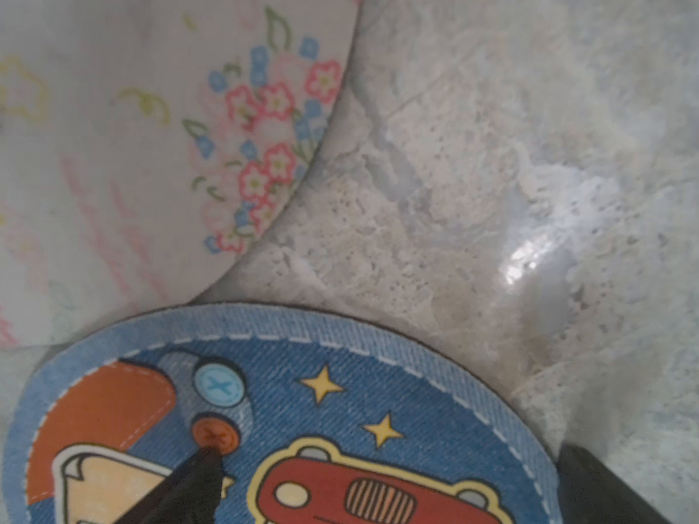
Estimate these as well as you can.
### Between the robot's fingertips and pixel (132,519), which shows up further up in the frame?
The robot's fingertips are further up in the frame.

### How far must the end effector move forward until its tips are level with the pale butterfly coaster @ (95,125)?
The pale butterfly coaster @ (95,125): 1.0 centimetres.

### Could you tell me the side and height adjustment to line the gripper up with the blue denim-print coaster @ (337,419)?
It needs 1.4 centimetres to the left and 1.8 centimetres up.

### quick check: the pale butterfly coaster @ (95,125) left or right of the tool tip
Left, I think.

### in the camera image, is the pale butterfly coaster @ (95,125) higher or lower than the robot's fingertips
In the camera image, the pale butterfly coaster @ (95,125) appears higher than the robot's fingertips.

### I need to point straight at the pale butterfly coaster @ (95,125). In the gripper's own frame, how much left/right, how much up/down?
The in-plane displacement from the gripper axis to the pale butterfly coaster @ (95,125) amounts to 6.0 centimetres to the left and 7.9 centimetres up.

